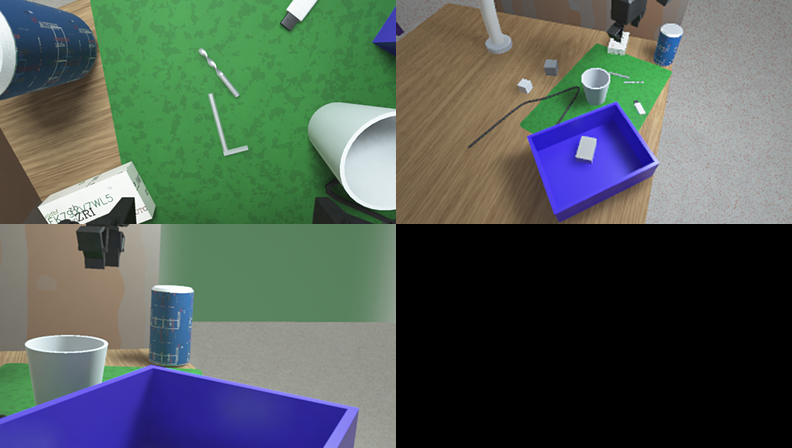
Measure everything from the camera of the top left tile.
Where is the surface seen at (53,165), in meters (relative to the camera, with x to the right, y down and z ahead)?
(-0.156, 0.057, 0.280)

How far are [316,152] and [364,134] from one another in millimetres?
48

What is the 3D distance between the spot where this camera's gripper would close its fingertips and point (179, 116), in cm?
15.7

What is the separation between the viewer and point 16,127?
0.270m

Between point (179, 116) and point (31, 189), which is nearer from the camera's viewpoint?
point (179, 116)

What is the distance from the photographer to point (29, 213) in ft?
1.609

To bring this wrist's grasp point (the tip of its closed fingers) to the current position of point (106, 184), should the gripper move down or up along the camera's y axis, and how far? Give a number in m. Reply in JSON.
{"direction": "down", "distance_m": 0.023}

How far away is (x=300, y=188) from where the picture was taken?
28.6 cm

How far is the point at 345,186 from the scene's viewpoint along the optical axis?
192 millimetres

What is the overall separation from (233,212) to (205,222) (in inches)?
1.37

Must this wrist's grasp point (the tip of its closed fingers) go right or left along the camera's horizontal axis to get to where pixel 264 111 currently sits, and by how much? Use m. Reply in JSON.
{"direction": "right", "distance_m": 0.056}

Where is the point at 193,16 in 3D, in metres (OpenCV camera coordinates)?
(-0.004, -0.090, 0.243)

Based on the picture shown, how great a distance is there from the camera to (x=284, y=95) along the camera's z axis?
0.858 feet

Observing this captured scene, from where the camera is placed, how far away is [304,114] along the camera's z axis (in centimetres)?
26.6

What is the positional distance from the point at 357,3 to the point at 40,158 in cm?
35.4

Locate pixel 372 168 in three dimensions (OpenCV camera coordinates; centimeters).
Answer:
(15.8, 5.1, 23.4)

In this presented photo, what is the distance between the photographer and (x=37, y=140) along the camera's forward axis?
0.273m

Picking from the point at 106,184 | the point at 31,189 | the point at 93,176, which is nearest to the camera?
the point at 106,184

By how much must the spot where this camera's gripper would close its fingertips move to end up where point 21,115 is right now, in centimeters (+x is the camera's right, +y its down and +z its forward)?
(-19.4, -4.5, 14.7)

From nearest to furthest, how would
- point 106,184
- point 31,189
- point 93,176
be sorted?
point 106,184 < point 93,176 < point 31,189

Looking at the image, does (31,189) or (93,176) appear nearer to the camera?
(93,176)

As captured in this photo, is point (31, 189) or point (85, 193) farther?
point (31, 189)

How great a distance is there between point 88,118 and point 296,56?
8.59 inches

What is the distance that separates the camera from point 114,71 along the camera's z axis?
0.838 ft

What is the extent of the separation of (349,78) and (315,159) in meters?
0.090

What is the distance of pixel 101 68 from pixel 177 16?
0.090 metres

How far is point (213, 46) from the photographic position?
0.819 feet
